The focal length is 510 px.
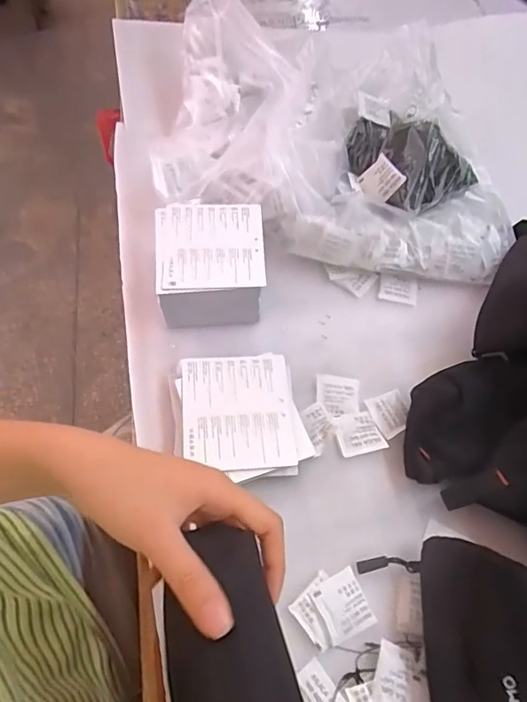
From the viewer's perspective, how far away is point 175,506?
0.279 meters

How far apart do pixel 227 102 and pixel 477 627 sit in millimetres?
574

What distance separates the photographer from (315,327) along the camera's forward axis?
501mm

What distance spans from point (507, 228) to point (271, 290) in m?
0.280

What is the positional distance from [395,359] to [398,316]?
2.09 inches

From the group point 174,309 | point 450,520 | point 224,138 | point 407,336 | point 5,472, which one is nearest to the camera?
point 5,472

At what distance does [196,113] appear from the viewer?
60.5cm

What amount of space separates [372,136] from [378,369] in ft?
0.882

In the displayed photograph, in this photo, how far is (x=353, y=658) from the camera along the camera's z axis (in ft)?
1.198

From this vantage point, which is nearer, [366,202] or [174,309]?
[174,309]

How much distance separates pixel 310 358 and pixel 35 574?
0.289 m

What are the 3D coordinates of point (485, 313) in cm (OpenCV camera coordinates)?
(20.2, -3.4, 45.9)

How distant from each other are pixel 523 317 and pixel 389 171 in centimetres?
21.3

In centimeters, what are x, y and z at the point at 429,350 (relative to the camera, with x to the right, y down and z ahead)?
(16.1, -0.1, 49.1)

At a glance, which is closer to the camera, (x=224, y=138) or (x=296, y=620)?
(x=296, y=620)

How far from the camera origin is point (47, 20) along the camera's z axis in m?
2.165

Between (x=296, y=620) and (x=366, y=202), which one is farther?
(x=366, y=202)

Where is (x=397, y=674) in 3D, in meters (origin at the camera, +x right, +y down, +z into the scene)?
(0.092, 0.222, 0.352)

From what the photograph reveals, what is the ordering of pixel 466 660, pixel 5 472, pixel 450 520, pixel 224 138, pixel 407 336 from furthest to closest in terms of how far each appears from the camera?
1. pixel 224 138
2. pixel 407 336
3. pixel 450 520
4. pixel 466 660
5. pixel 5 472

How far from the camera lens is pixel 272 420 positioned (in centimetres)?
42.8

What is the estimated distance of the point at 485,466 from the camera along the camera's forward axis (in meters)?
0.404

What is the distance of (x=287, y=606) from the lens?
36.7cm

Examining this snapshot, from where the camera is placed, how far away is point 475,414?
16.37 inches
